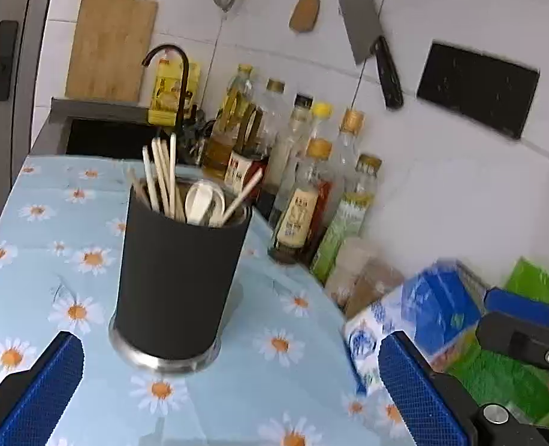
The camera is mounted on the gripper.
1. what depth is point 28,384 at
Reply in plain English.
That's 7.0 centimeters.
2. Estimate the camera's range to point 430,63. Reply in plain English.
Estimated at 45.3 centimeters.
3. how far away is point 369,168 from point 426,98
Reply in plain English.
About 13.1 centimeters.
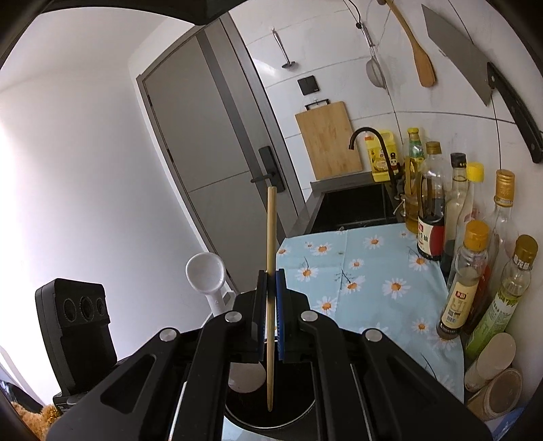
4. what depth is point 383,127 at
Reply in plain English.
That's 81.4 centimeters.
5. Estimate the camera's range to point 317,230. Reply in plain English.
Estimated at 74.5 centimeters.
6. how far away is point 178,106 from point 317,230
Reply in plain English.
About 123.4 centimeters.
